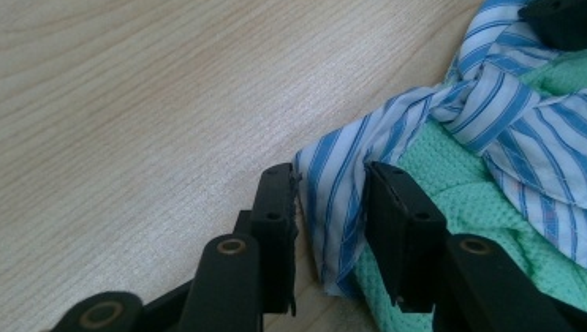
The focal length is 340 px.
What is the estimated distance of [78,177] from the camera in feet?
0.366

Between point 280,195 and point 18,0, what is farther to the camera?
point 18,0

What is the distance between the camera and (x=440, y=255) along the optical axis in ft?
0.224

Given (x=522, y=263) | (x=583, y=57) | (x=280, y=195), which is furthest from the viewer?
(x=583, y=57)

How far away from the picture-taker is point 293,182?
9.2 centimetres

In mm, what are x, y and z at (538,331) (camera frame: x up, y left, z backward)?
(-23, -33, -46)

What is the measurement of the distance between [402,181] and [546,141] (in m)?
0.061

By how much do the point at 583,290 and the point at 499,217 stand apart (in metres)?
0.030

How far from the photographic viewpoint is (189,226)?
4.43 inches

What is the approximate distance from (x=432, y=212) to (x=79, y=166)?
0.108 metres

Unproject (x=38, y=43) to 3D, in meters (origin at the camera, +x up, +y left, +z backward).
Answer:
(0.042, 0.086, -0.117)

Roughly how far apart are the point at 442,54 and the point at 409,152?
0.052 metres

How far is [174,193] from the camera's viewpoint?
0.114 m

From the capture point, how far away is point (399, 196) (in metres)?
0.075

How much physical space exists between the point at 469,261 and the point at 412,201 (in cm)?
1.7

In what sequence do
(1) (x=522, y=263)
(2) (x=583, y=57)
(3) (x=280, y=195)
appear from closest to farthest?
(3) (x=280, y=195) → (1) (x=522, y=263) → (2) (x=583, y=57)

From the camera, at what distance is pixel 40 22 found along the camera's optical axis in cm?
11.8

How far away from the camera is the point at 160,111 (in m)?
0.117

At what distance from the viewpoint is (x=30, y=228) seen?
4.26 inches

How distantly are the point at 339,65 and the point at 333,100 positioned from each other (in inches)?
0.53

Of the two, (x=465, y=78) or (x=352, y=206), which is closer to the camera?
(x=352, y=206)

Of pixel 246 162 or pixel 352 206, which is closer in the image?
pixel 352 206

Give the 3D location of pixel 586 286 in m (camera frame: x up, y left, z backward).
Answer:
(-0.036, -0.086, -0.099)
